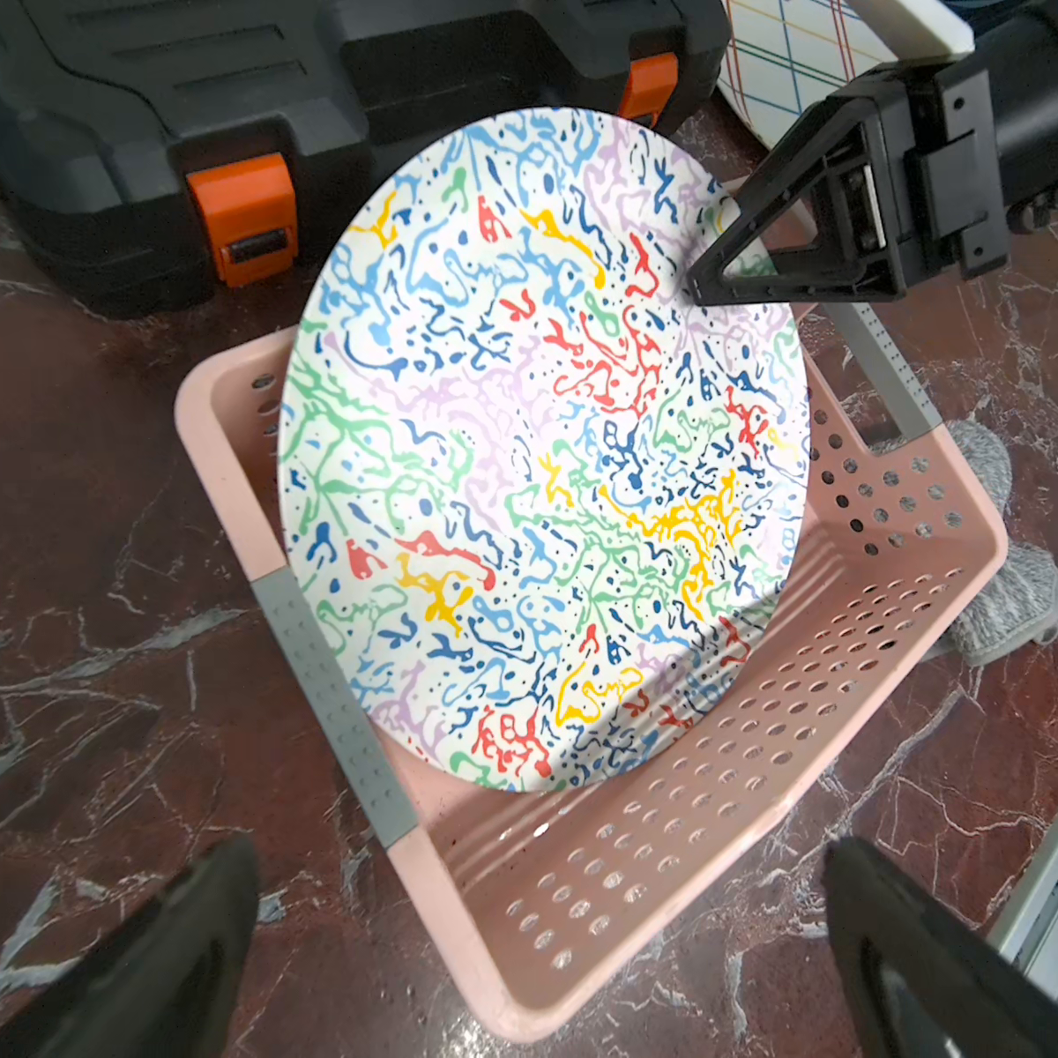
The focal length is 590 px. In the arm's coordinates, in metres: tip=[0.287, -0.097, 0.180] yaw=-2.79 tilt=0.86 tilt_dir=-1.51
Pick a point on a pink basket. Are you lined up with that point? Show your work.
Pink basket: pixel (541, 879)
Where the gripper would land if lowered vertically: (409, 796)
Error right in the picture ~ 0.048 m
Error up in the picture ~ -0.026 m
Picture right, in the arm's axes = (cos(yaw), sin(yaw)) = (cos(-2.79), sin(-2.79)) = (-0.939, -0.344)
Picture up, in the arm's axes = (-sin(yaw), cos(yaw)) = (0.344, -0.939)
Move = error right * picture right + error up * picture up = 0.048 * (-0.939, -0.344) + (-0.026) * (0.344, -0.939) = (-0.054, 0.008) m
Goal = tip + move = (0.287, -0.097) + (-0.054, 0.008) = (0.233, -0.089) m
Distance to move = sqrt((-0.054)**2 + 0.008**2) = 0.055 m
Lined up (within 0.02 m)? 0.055 >= 0.02, so no
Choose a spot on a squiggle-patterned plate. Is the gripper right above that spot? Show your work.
Squiggle-patterned plate: pixel (547, 431)
Where the gripper would land if lowered vertically: (409, 796)
Error right in the picture ~ 0.040 m
Error up in the picture ~ 0.132 m
Picture right, in the arm's axes = (cos(yaw), sin(yaw)) = (cos(-2.79), sin(-2.79)) = (-0.939, -0.344)
Picture up, in the arm's axes = (-sin(yaw), cos(yaw)) = (0.344, -0.939)
Move = error right * picture right + error up * picture up = 0.040 * (-0.939, -0.344) + 0.132 * (0.344, -0.939) = (0.008, -0.138) m
Goal = tip + move = (0.287, -0.097) + (0.008, -0.138) = (0.295, -0.235) m
Distance to move = sqrt(0.008**2 + (-0.138)**2) = 0.138 m
Lined up (within 0.02 m)? 0.138 >= 0.02, so no
